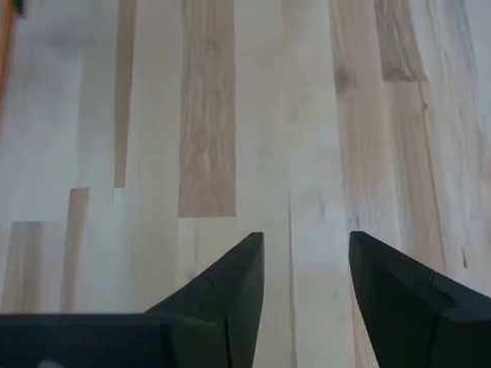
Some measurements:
Q1. Side of the orange pencil near (0,50) with respect to the end effector: left or right?
A1. Left.

Q2. How far forward, along the gripper's axis, is the orange pencil near (0,50) from the tips of the jaws?
A2. About 21.6 cm.

Q3. Before grasping, in my camera's picture, do I need to go up or down to point straight at the orange pencil near (0,50)?
A3. Up.

